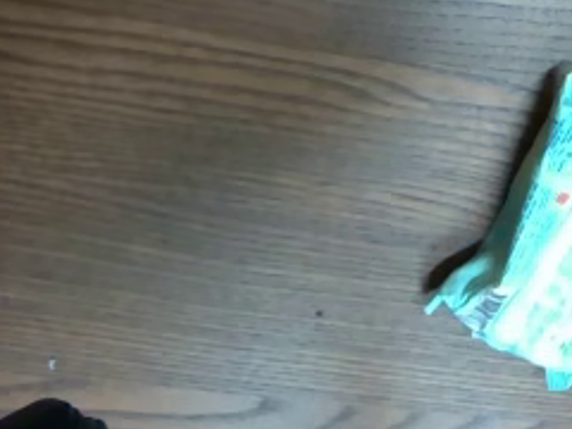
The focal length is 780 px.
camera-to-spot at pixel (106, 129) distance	34 cm.
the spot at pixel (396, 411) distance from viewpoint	37 cm.
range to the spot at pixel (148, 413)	38 cm.
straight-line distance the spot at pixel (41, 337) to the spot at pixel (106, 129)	10 cm.
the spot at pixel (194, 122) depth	33 cm.
